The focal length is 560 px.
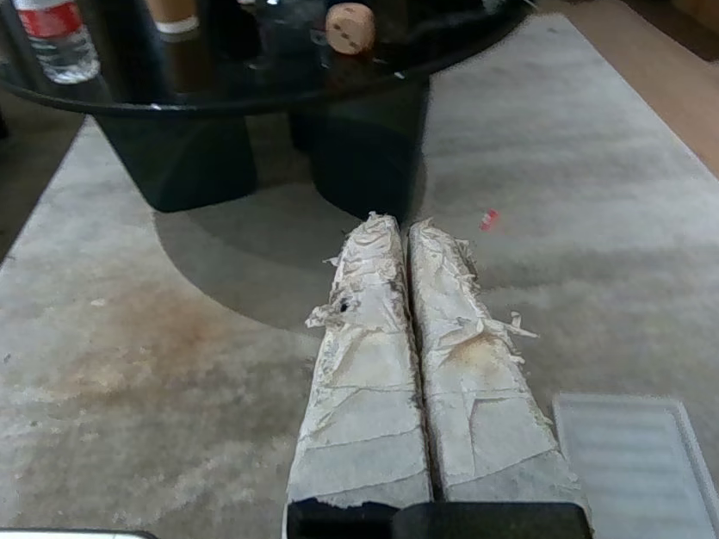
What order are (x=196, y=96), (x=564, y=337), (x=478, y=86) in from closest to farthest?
(x=196, y=96)
(x=564, y=337)
(x=478, y=86)

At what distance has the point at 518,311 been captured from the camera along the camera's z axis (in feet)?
3.115

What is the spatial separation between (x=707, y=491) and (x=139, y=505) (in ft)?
2.447

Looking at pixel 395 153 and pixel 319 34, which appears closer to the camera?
pixel 319 34

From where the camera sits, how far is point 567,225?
1.106 metres

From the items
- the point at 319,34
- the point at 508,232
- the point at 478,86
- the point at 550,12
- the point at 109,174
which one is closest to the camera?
the point at 319,34

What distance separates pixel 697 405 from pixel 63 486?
36.05 inches

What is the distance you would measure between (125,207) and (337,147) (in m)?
0.522

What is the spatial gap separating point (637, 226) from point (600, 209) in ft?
0.264

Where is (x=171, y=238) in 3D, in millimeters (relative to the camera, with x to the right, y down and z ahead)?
(-390, -63, 1142)

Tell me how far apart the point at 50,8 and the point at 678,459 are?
976 millimetres

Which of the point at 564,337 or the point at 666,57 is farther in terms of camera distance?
the point at 666,57

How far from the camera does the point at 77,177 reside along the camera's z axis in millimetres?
1332

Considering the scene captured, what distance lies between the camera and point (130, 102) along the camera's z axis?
0.650m

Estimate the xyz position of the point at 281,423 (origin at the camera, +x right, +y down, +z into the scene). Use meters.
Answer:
(-0.117, 0.229, 0.819)

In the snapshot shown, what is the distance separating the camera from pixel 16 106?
1.619 meters

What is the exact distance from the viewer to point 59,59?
2.223 ft

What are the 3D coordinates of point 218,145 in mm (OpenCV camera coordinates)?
(-286, -249, 1114)

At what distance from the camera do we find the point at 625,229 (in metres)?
1.088

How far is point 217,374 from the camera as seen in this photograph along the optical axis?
88.7 centimetres

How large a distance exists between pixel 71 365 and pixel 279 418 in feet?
1.248

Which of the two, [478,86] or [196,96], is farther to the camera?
[478,86]

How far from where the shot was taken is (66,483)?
2.519ft
